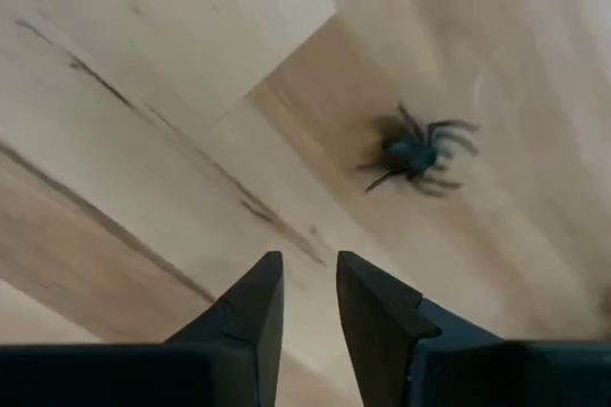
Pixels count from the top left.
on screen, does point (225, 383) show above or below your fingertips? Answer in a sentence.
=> Point (225, 383) appears below the fingertips in the 2D image.
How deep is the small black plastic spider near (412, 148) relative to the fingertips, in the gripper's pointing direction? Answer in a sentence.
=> Along the gripper's pointing direction, the small black plastic spider near (412, 148) lies ahead of the fingertips by 1.3 centimetres.
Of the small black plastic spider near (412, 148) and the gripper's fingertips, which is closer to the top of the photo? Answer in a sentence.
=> The small black plastic spider near (412, 148) is nearer the top of the photo than the gripper's fingertips.
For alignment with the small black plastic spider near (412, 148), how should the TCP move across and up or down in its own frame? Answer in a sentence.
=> Aligning the claw with the small black plastic spider near (412, 148) in the gripper's own frame takes 2.9 centimetres to the right and 3.2 centimetres up.
